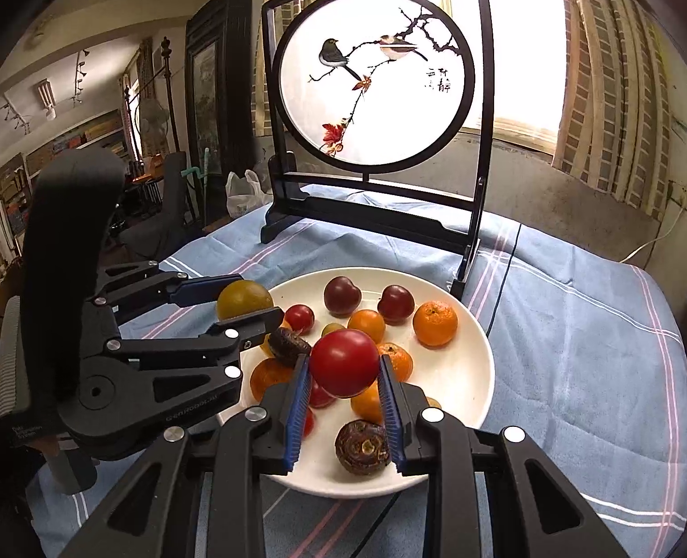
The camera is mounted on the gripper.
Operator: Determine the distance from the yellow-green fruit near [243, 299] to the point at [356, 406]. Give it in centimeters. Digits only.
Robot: 11.6
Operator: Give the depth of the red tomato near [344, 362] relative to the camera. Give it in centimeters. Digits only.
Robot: 10.5
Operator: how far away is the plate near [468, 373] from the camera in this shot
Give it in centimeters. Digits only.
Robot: 22.2
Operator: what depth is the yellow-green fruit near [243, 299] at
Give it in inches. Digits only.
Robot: 6.5
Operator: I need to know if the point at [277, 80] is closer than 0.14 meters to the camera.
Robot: No
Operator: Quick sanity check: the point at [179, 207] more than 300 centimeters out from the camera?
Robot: No
